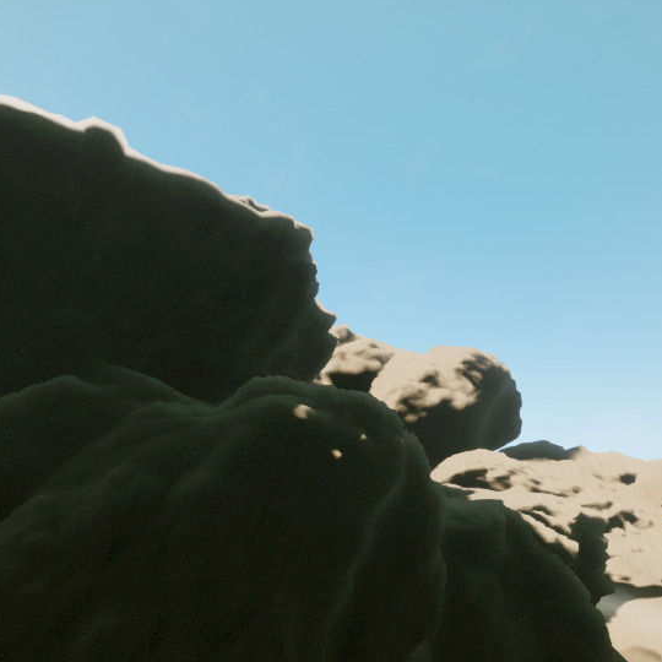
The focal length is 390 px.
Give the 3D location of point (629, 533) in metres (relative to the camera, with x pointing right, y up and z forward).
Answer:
(39.55, -27.00, 51.20)

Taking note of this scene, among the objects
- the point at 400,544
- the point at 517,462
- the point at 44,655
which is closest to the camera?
the point at 44,655

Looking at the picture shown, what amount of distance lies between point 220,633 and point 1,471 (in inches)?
497

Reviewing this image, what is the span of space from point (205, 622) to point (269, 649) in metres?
1.71

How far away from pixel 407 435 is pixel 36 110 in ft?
106

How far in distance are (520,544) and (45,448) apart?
2756 centimetres

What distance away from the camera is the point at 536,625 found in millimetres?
22707

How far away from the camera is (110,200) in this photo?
2891cm

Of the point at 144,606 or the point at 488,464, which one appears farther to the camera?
the point at 488,464

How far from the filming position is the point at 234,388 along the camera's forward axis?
2909cm

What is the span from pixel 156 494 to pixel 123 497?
97 centimetres

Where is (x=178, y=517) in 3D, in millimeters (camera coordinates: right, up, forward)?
(-4611, -5666, 11550)

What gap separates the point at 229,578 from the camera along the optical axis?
32.7 feet

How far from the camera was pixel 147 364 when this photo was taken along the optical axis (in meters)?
27.4

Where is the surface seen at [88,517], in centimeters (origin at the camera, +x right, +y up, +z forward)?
(-729, -565, 1149)

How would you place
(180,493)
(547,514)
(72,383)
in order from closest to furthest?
(180,493), (72,383), (547,514)

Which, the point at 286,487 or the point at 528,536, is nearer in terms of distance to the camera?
the point at 286,487

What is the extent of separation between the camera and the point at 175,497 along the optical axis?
12174 mm

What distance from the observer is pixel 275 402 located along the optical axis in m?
15.2

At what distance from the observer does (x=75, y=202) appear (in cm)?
2722

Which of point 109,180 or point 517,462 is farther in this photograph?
point 517,462

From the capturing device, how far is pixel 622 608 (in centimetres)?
4280

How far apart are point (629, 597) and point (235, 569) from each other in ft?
192
